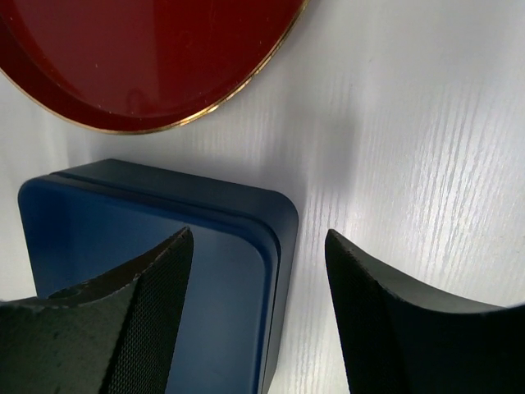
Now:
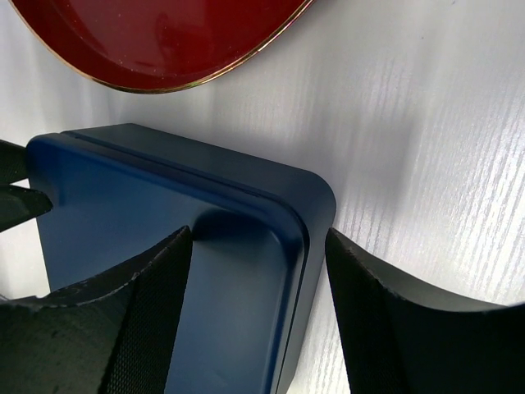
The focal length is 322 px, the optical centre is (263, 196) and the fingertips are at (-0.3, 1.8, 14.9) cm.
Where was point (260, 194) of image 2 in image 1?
[237, 213]
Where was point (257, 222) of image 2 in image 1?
[238, 239]
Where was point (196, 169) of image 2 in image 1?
[178, 197]
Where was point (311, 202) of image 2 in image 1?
[278, 217]
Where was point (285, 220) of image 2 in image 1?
[260, 235]
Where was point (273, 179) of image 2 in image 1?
[245, 199]
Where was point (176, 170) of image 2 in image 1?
[161, 199]
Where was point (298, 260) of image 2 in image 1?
[273, 267]
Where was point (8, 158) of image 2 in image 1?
out of view
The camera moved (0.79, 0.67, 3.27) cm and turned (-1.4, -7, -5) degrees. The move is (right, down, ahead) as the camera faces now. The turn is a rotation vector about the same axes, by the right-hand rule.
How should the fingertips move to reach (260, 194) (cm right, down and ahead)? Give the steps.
In image 1: (237, 213)
Lens distortion: small
Corrected for the turn = (237, 213) rotated by (1.4, 7, 5) degrees = (275, 204)
Disparity in x = 275 − 260 = 15 px
Pixels from centre = 275 − 263 = 12 px
Depth = (focal length × move right − pixels from centre × move ahead) / disparity = (322 × 0.79 − 12 × 3.27) / 15 = (254.38 − 39.24) / 15 = 215.14 / 15 = 14.3 cm
Right of the camera = (x − centre x) × depth / focal length = (260 − 263) × 14.3 / 322 = -0.1 cm
Down from the camera = (y − centre y) × depth / focal length = (194 − 196) × 14.3 / 322 = -0.1 cm
Offset = (right, down, depth) − fingertips = (-0.1, -0.1, 14.3) − (-0.3, 1.8, 14.9) = (0.2, -1.9, -0.6) cm
Between the fingers? maybe
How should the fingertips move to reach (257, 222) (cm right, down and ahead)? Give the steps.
In image 1: (238, 239)
Lens distortion: small
Corrected for the turn = (238, 239) rotated by (1.4, 7, 5) degrees = (274, 230)
Disparity in x = 274 − 257 = 17 px
Pixels from centre = 274 − 263 = 11 px
Depth = (focal length × move right − pixels from centre × move ahead) / disparity = (322 × 0.79 − 11 × 3.27) / 17 = (254.38 − 35.97) / 17 = 218.41 / 17 = 12.8 cm
Right of the camera = (x − centre x) × depth / focal length = (257 − 263) × 12.8 / 322 = -0.2 cm
Down from the camera = (y − centre y) × depth / focal length = (222 − 196) × 12.8 / 322 = 1.0 cm
Offset = (right, down, depth) − fingertips = (-0.2, 1.0, 12.8) − (-0.3, 1.8, 14.9) = (0.1, -0.8, -2.1) cm
Between the fingers? no
